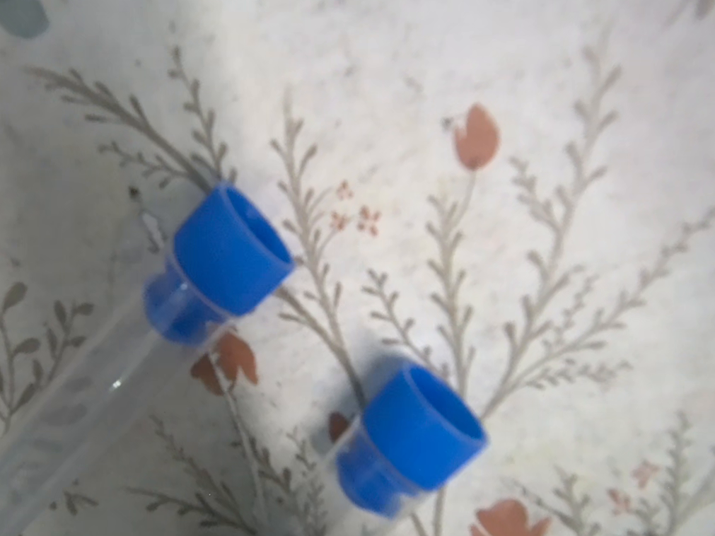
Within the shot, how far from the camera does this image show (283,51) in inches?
2.74

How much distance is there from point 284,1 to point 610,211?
0.052 metres

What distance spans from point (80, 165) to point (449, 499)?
0.083 meters

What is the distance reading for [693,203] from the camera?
77mm

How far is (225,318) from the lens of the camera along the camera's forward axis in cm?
7.0

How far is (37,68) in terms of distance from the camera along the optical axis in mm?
68

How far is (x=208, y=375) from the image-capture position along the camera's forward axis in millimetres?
80

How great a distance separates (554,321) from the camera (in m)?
0.080

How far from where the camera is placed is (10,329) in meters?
0.076

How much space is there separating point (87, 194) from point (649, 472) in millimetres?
100

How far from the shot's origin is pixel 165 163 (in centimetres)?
7.2

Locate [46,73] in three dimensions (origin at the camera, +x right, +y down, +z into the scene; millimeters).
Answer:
(-48, -28, 68)

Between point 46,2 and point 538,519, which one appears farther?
point 538,519

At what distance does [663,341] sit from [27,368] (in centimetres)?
10.6

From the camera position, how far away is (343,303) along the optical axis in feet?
0.256

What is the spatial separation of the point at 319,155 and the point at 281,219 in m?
0.010

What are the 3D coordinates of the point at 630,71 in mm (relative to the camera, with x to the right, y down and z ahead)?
(33, -22, 73)

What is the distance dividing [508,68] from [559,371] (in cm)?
4.2

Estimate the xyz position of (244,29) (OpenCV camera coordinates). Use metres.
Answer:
(-0.016, -0.031, 0.069)
